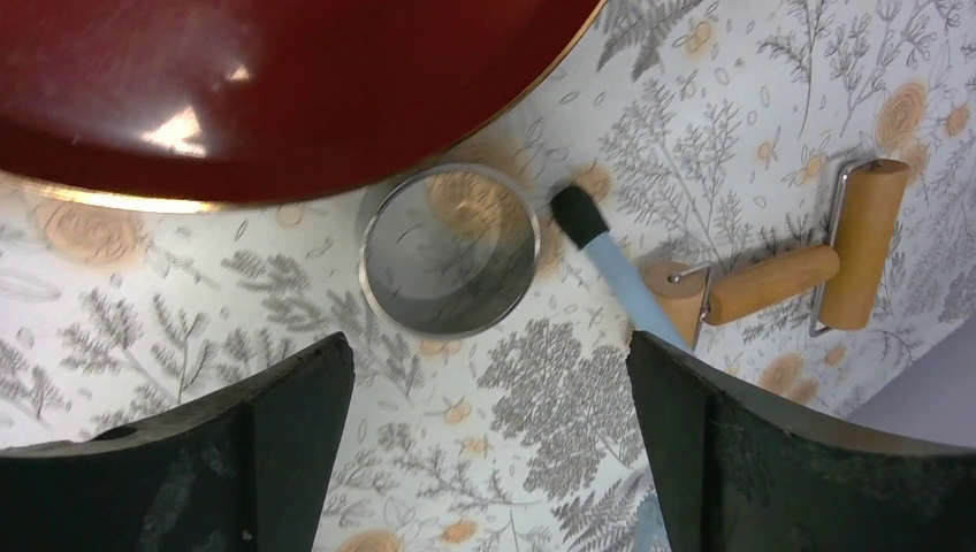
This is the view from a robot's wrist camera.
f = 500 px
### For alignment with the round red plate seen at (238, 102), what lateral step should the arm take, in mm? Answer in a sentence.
Measured sideways from the fingers, the position of the round red plate seen at (238, 102) is 86 millimeters left.

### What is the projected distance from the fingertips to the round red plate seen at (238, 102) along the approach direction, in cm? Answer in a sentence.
The forward offset of the round red plate seen at (238, 102) from the gripper's fingertips along the tool axis is 7.4 centimeters.

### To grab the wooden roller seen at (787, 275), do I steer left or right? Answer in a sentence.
To grasp the wooden roller seen at (787, 275), the jaws have to slide right.

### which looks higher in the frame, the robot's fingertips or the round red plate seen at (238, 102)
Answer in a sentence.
The round red plate seen at (238, 102) is higher in the frame.

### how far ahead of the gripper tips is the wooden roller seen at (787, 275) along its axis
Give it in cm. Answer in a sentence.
Along where the gripper points, the separation between its tips and the wooden roller seen at (787, 275) is 9.9 centimeters.

